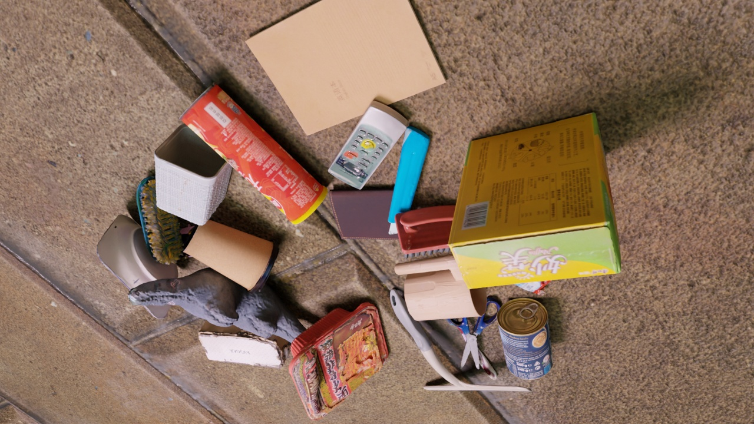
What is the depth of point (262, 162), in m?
0.715
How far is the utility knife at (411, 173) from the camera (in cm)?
74.0
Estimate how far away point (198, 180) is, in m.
0.750
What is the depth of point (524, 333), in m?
0.809
